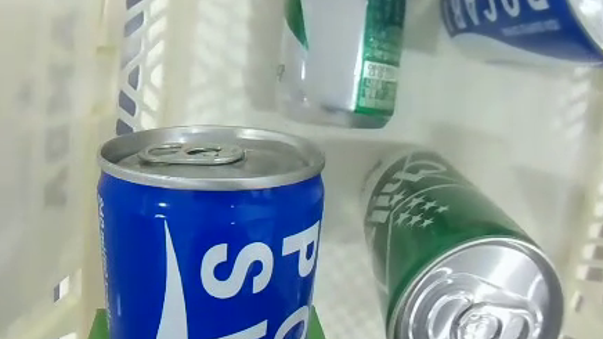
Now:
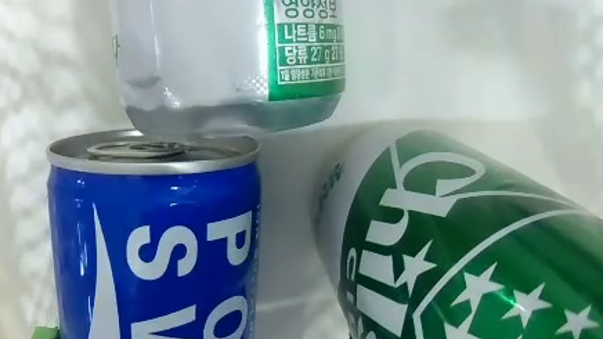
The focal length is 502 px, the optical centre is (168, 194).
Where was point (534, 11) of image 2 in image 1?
[523, 91]
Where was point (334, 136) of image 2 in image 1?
[384, 143]
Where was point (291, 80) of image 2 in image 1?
[365, 105]
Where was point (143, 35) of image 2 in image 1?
[300, 68]
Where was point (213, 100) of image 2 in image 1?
[328, 106]
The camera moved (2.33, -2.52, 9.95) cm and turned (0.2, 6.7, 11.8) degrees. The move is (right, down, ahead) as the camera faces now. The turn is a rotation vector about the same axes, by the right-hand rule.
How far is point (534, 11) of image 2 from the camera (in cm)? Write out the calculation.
Match in image 1: (523, 91)
Lens distortion: too large to triangulate
Depth by eye ≈ 11.8 cm
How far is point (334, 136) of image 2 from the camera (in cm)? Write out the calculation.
Match in image 1: (384, 143)
Lens distortion: too large to triangulate
Depth by eye ≈ 13.7 cm
